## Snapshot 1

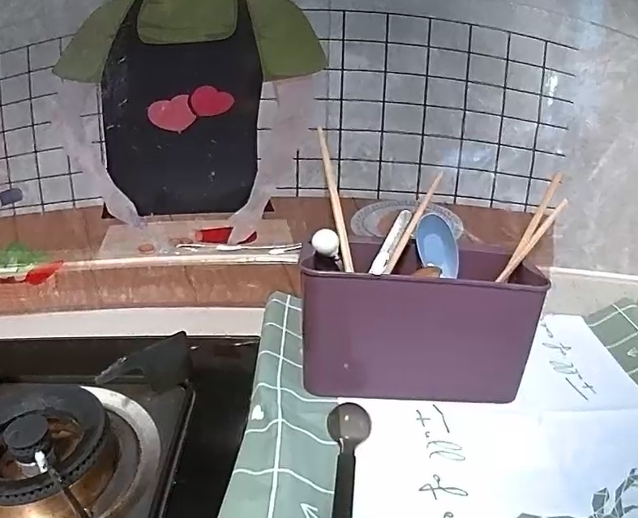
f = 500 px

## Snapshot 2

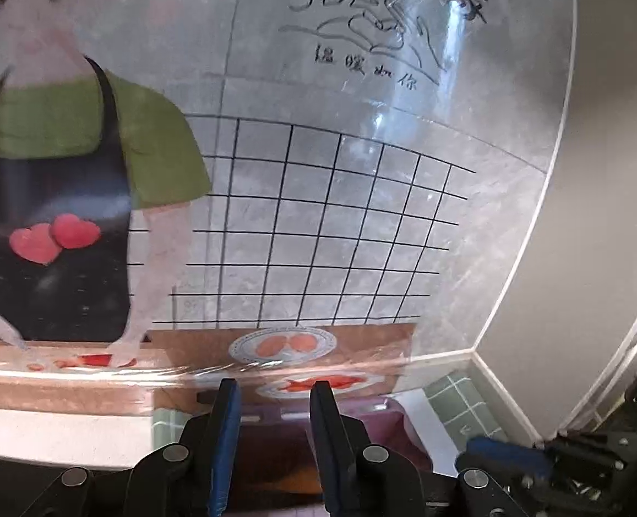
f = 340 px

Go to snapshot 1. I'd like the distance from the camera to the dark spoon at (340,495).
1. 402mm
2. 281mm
2
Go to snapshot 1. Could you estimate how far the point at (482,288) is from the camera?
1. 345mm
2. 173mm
1
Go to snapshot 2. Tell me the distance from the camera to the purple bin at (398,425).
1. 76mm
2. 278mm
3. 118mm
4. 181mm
2
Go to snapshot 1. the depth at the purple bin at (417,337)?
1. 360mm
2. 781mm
1
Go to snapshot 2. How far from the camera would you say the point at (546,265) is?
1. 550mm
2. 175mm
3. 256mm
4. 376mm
4
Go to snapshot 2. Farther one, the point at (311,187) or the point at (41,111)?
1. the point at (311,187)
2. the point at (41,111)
1
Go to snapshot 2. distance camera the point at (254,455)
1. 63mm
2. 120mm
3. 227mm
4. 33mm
3
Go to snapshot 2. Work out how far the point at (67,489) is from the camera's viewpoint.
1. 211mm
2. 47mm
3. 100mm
2
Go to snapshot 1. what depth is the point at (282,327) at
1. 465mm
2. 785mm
1
